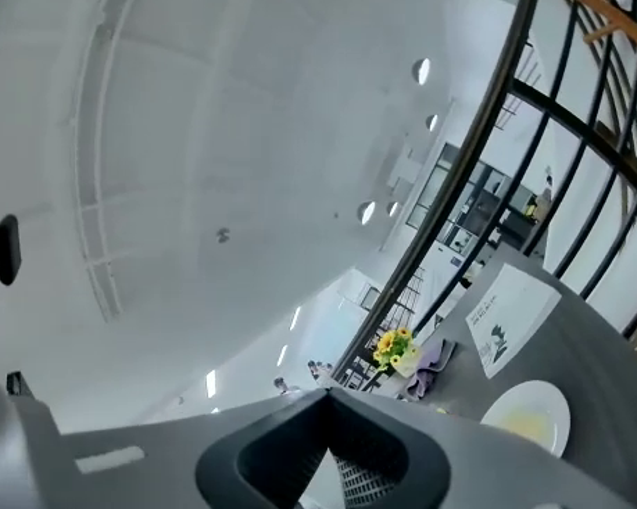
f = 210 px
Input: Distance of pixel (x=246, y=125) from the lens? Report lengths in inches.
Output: That's 104.9 inches.
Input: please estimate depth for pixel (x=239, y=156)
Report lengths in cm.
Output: 281.6 centimetres or so.
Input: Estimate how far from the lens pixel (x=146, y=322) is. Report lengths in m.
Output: 2.082 metres, roughly.
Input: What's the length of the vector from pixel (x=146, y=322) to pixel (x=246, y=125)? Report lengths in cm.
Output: Looks like 281.7 centimetres.
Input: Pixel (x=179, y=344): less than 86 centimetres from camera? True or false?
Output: False
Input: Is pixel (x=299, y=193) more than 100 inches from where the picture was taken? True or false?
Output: True
